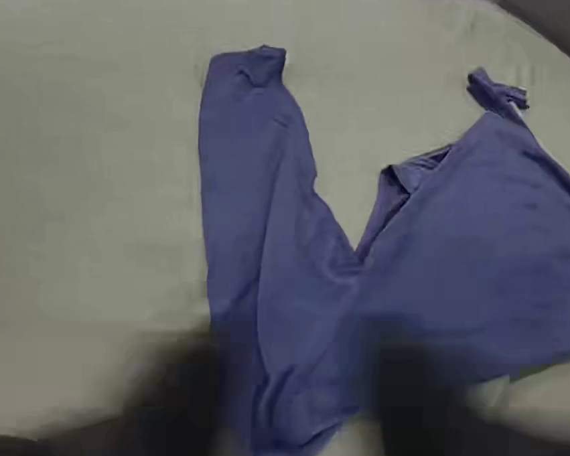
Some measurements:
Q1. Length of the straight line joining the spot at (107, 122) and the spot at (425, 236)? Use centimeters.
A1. Estimated: 36.7 cm.

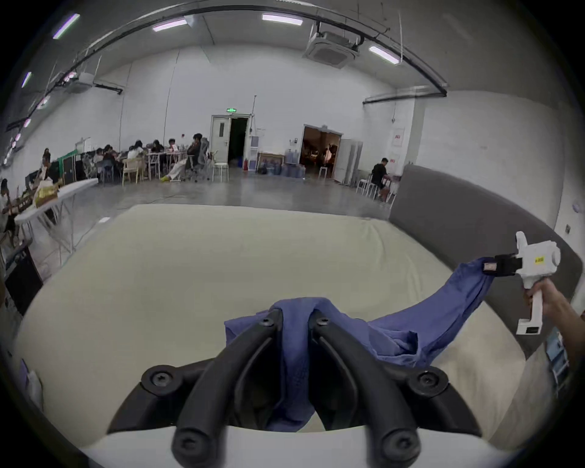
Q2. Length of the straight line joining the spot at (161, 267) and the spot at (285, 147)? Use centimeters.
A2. Estimated: 653.7 cm.

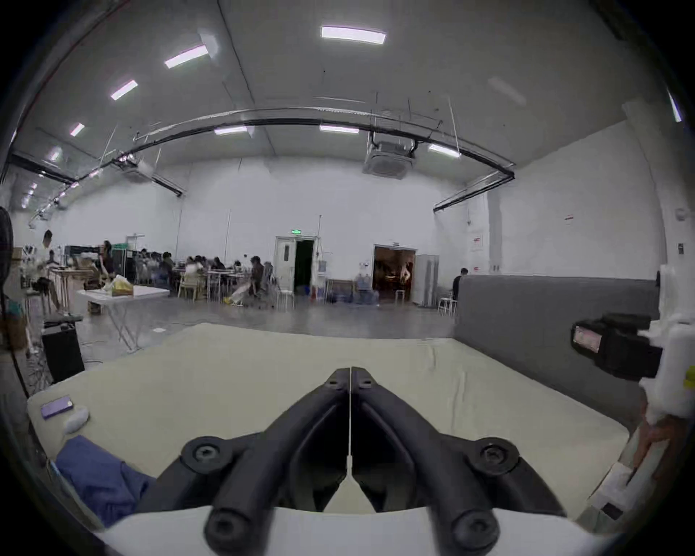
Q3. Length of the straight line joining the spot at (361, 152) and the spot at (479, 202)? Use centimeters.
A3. Estimated: 499.6 cm.

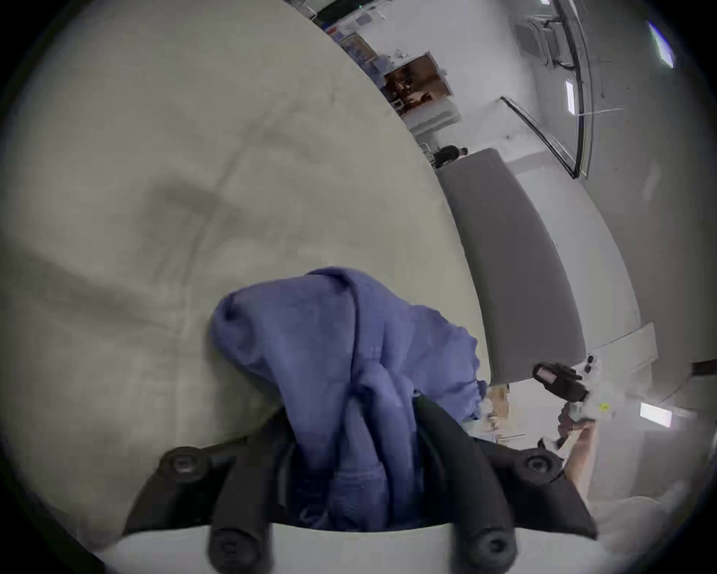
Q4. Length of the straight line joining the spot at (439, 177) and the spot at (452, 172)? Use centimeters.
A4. Estimated: 10.1 cm.

